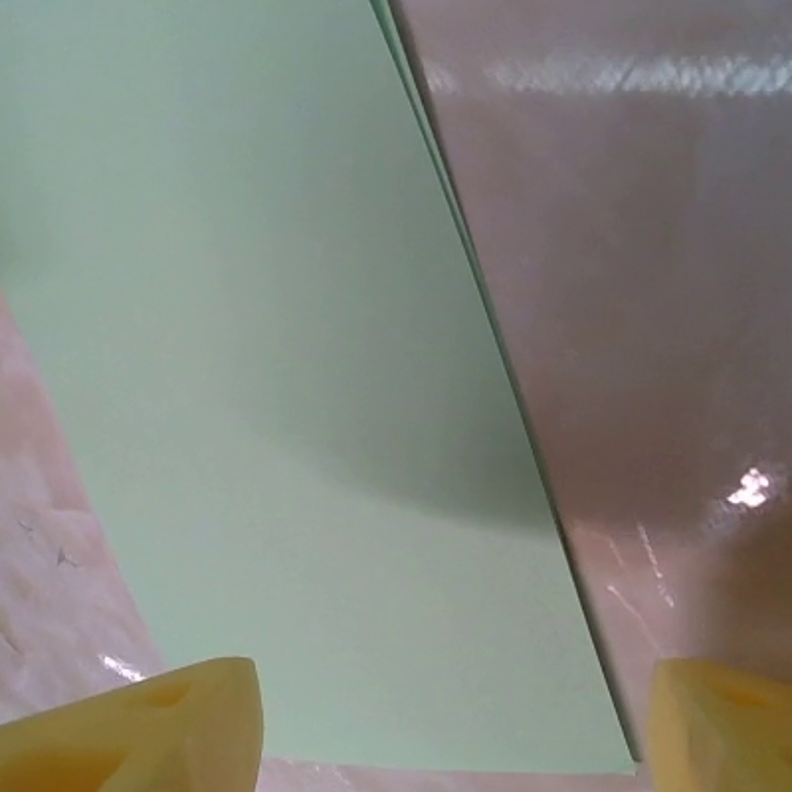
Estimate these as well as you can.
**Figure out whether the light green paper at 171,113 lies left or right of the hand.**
left

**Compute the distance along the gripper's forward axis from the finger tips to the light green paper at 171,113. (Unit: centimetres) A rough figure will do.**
5

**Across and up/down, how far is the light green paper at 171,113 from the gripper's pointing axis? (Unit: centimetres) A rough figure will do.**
left by 4, up by 6

